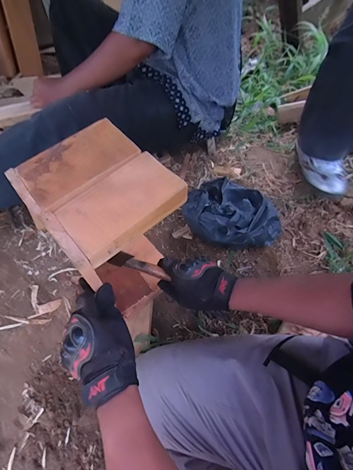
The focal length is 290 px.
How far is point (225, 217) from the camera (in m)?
0.772
